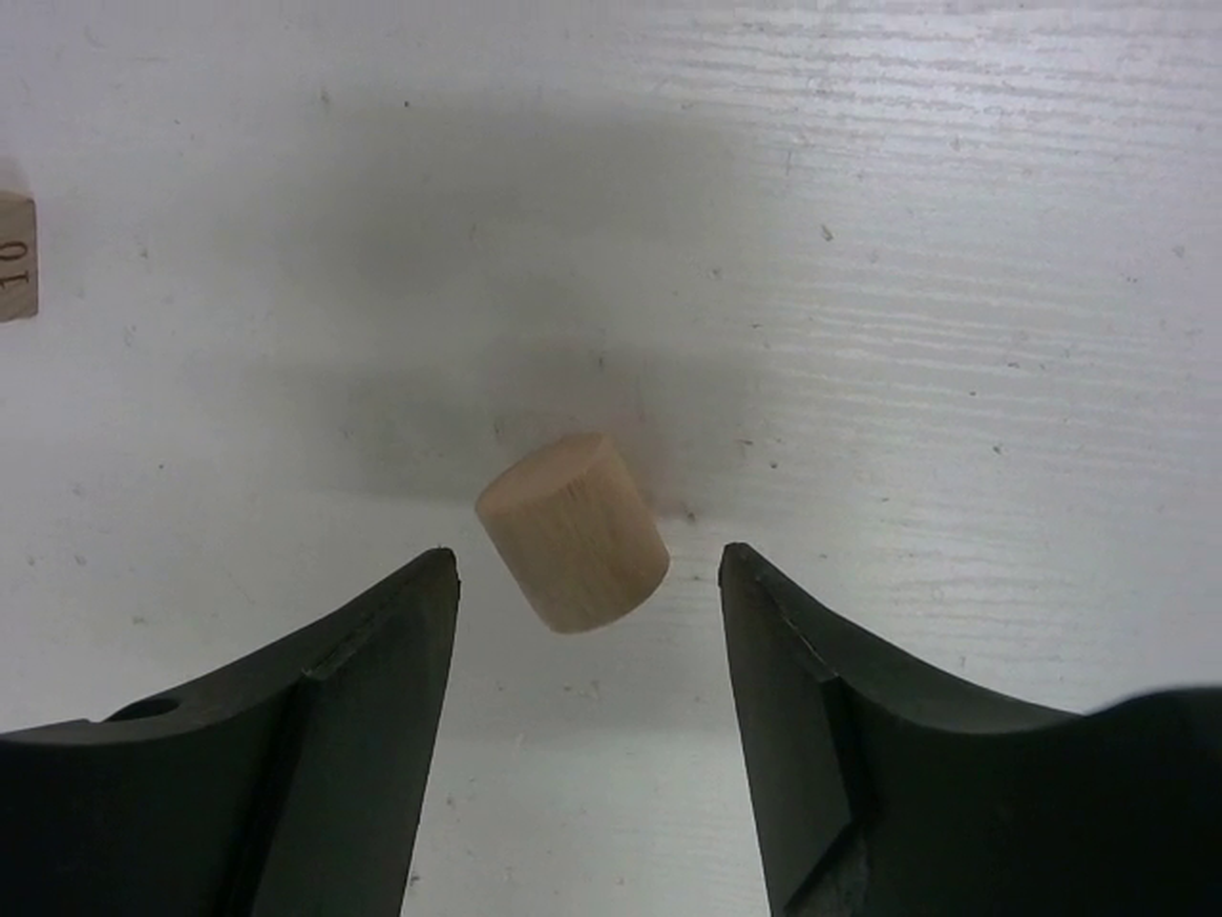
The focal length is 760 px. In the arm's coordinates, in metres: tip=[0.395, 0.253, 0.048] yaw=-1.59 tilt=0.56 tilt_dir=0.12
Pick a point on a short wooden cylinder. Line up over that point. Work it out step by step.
Short wooden cylinder: pixel (573, 530)
Where the gripper would land: (588, 561)
Gap right in the image ≈ -0.002 m
Gap up in the image ≈ 0.008 m
Image right, in the arm's axes = (cos(yaw), sin(yaw)) = (cos(-1.59), sin(-1.59)) = (-0.019, -1.000)
Image up, in the arm's axes = (-sin(yaw), cos(yaw)) = (1.000, -0.019)
Move = gap right × image right + gap up × image up = -0.002 × (-0.019, -1.000) + 0.008 × (1.000, -0.019) = (0.008, 0.002) m
New position = tip + move = (0.395, 0.253) + (0.008, 0.002) = (0.403, 0.255) m
Distance to move = √(0.008² + 0.002²) = 0.008 m
Lined up to begin with (within 0.02 m)? 0.008 < 0.02, so yes
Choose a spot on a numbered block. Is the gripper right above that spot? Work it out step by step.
Numbered block: pixel (16, 253)
Where the gripper would land: (588, 561)
Gap right in the image ≈ -0.114 m
Gap up in the image ≈ 0.061 m
Image right, in the arm's axes = (cos(yaw), sin(yaw)) = (cos(-1.59), sin(-1.59)) = (-0.019, -1.000)
Image up, in the arm's axes = (-sin(yaw), cos(yaw)) = (1.000, -0.019)
Move = gap right × image right + gap up × image up = -0.114 × (-0.019, -1.000) + 0.061 × (1.000, -0.019) = (0.063, 0.113) m
New position = tip + move = (0.395, 0.253) + (0.063, 0.113) = (0.458, 0.366) m
Distance to move = √(0.063² + 0.113²) = 0.129 m
Lined up (within 0.02 m)? 0.129 ≥ 0.02, so no
